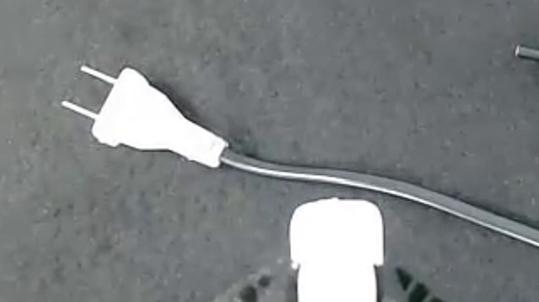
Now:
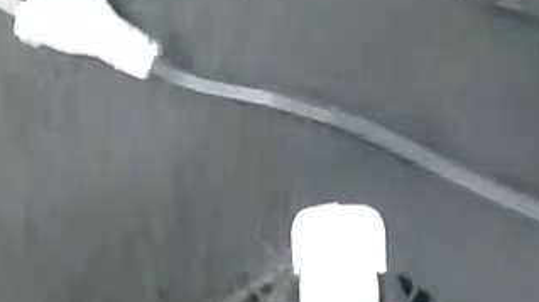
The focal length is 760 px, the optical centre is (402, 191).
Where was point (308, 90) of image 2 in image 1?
[372, 164]
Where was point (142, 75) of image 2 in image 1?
[214, 164]
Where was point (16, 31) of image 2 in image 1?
[94, 133]
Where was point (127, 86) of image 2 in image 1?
[201, 177]
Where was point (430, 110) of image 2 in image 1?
[495, 173]
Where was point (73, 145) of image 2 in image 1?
[154, 238]
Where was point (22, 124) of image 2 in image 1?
[106, 222]
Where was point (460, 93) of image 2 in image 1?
[524, 153]
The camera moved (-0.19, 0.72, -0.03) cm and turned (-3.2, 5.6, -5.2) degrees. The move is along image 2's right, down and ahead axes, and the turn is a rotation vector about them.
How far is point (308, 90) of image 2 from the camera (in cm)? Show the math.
Match in image 1: (372, 164)
Lens distortion: small
Without the rotation = (372, 164) rotated by (3.2, -5.6, 5.2) degrees = (301, 115)
Parallax in y = 115 - 90 = 25 px
Pixels from centre = 115 - 191 = -76 px
Depth = (focal length * move down - pixels from centre * move ahead) / parallax = (760 * 0.72 - (-76) * (-0.03)) / 25 = (547.2 - 2.28) / 25 = 544.92 / 25 = 21.8 cm
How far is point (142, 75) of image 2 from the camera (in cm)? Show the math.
Match in image 1: (214, 164)
Lens distortion: small
Without the rotation = (214, 164) rotated by (3.2, -5.6, 5.2) degrees = (137, 99)
Parallax in y = 99 - 75 = 24 px
Pixels from centre = 99 - 191 = -92 px
Depth = (focal length * move down - pixels from centre * move ahead) / parallax = (760 * 0.72 - (-92) * (-0.03)) / 24 = (547.2 - 2.76) / 24 = 544.44 / 24 = 22.7 cm
